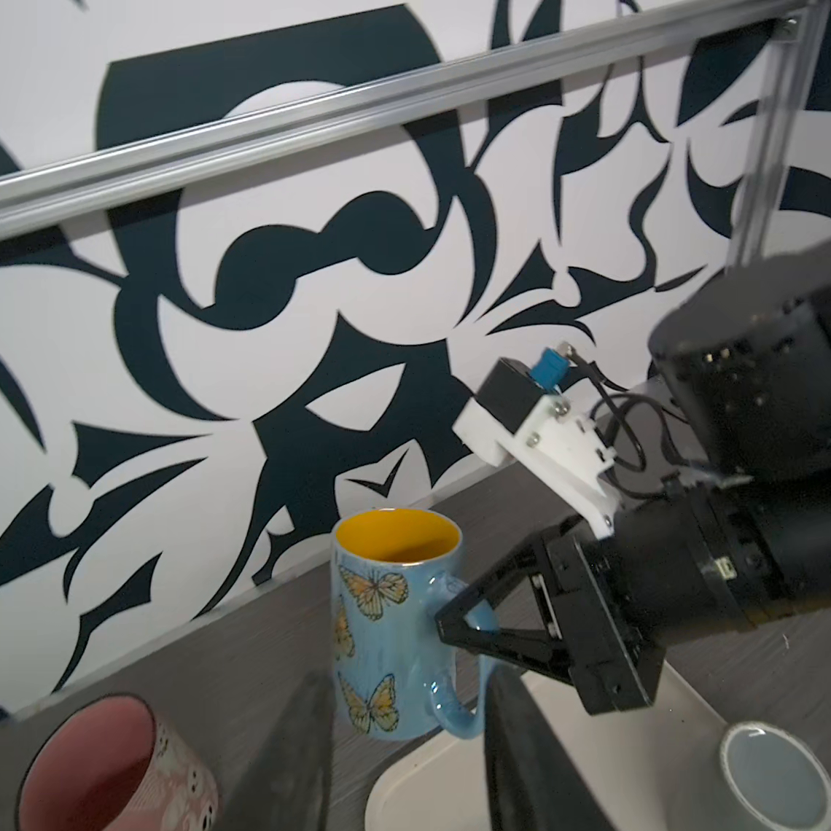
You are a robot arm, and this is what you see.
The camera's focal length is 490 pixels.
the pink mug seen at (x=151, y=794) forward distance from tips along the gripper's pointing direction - 12 cm.
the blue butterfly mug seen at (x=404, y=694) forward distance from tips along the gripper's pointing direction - 13 cm.
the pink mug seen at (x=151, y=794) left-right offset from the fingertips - 16 cm left.
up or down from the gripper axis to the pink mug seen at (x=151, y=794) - Down.
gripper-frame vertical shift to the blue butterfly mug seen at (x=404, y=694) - 18 cm down.
